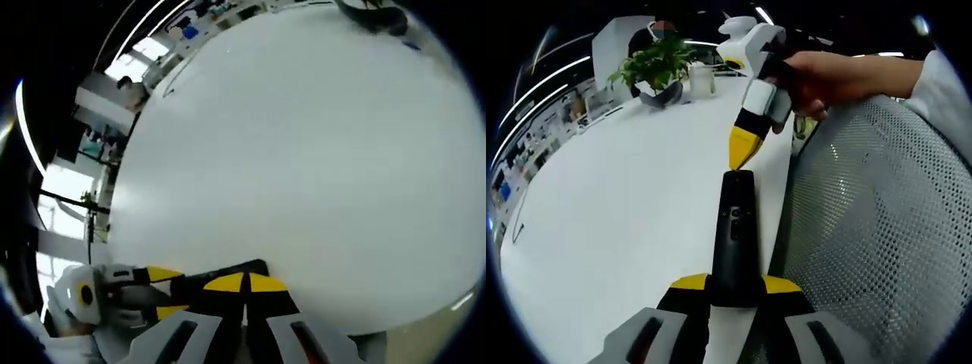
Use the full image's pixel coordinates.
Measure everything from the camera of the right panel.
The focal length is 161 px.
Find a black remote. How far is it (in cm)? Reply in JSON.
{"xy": [735, 242], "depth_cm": 11.8}
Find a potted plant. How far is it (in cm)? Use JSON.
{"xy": [654, 68], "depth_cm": 40.3}
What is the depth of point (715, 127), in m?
0.329
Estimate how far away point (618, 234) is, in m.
0.151
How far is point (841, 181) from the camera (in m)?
0.133
